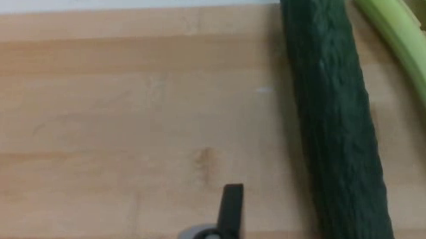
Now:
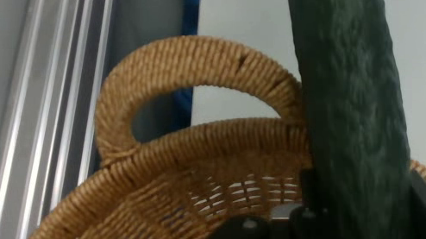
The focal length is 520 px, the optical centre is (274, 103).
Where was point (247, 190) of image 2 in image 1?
out of view
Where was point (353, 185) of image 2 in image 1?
moved
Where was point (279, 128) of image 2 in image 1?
out of view
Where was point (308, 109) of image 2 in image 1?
moved
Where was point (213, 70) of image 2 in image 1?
out of view
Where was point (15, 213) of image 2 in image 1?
out of view
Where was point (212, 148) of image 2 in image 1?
out of view
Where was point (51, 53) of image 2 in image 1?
out of view
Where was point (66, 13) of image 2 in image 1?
out of view
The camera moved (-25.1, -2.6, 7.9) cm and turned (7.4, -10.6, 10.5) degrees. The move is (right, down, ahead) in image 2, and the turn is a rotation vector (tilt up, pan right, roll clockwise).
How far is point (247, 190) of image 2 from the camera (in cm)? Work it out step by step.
Match in image 1: out of view, so can't triangulate
Estimated depth: about 25.5 cm
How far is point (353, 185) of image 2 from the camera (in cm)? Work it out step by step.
Match in image 1: it moved, so can't triangulate
Estimated depth: about 14.3 cm
